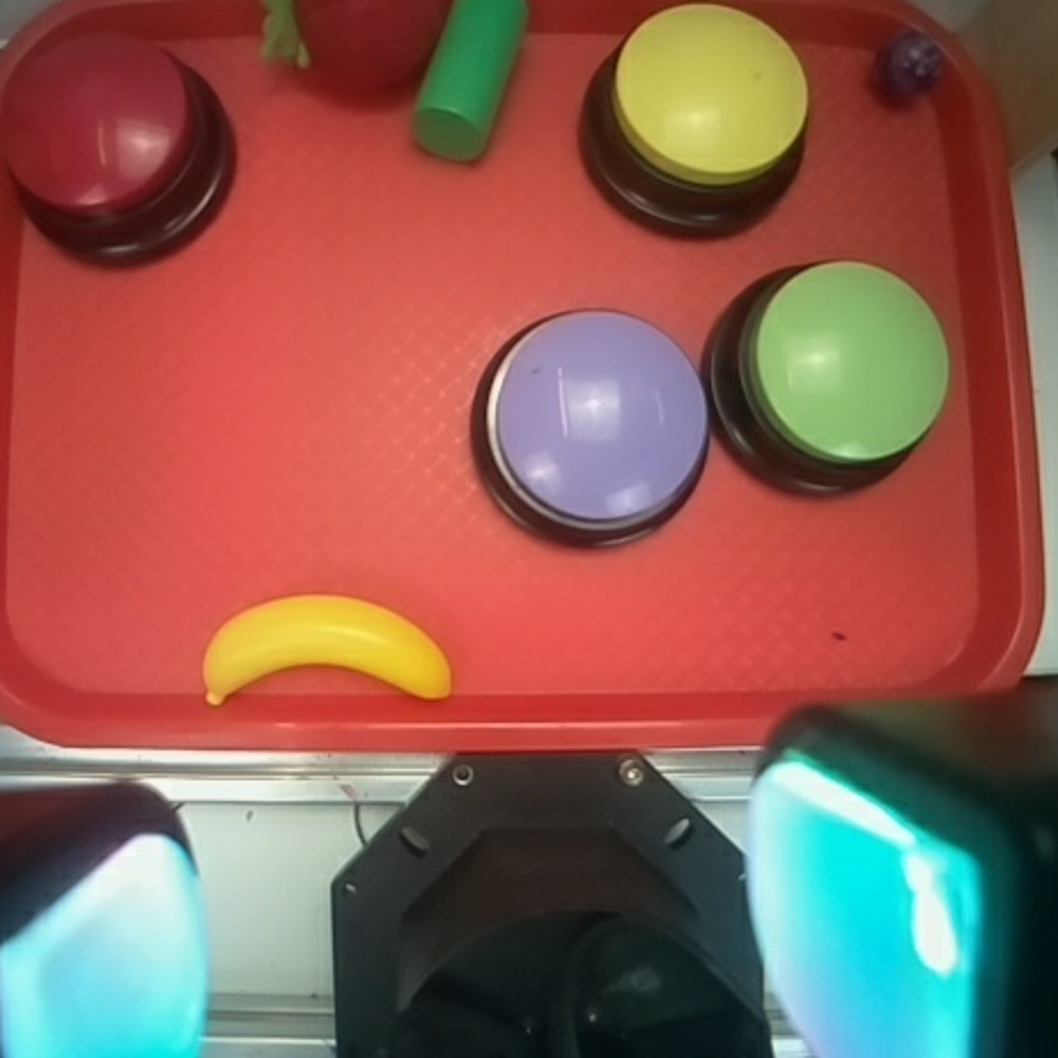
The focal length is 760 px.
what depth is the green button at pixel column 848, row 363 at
about 25.3 centimeters
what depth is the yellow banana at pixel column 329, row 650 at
about 25.8 centimeters
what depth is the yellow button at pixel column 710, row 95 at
about 25.6 centimeters
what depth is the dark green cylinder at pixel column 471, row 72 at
about 26.3 centimeters
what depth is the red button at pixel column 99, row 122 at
about 25.1 centimeters
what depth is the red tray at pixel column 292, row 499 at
about 28.1 centimeters
